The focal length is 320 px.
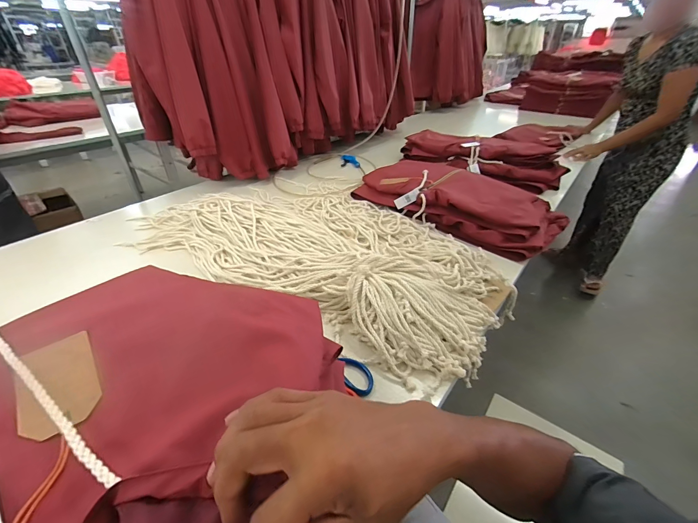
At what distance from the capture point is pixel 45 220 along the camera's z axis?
206.4 centimetres

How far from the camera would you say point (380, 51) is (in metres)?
1.516

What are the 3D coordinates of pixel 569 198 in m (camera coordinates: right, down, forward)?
(1.391, -0.401, 2.021)

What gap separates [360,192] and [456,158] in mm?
498

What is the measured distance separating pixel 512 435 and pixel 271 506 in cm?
22.2

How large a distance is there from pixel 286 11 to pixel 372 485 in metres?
1.443

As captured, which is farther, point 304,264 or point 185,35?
point 185,35

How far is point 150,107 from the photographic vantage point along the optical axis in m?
1.108

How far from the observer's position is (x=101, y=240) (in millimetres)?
932

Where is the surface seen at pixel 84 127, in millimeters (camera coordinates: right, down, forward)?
(-1615, -820, 1956)

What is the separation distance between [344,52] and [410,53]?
42.94 inches

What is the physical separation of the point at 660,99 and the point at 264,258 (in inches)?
70.58

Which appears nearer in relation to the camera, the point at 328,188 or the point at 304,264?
the point at 304,264

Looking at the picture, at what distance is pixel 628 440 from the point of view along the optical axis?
1.439 meters

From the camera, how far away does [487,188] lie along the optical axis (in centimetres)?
100.4

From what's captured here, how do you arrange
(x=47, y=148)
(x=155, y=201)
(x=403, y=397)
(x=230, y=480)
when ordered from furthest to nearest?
(x=47, y=148)
(x=155, y=201)
(x=403, y=397)
(x=230, y=480)

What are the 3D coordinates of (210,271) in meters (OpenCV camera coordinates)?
(-0.341, 0.024, 0.789)

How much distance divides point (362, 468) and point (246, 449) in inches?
2.66

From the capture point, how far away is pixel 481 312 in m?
0.655

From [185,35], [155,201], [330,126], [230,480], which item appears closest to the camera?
[230,480]

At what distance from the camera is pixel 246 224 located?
35.70 inches

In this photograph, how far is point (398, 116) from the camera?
1.753 metres
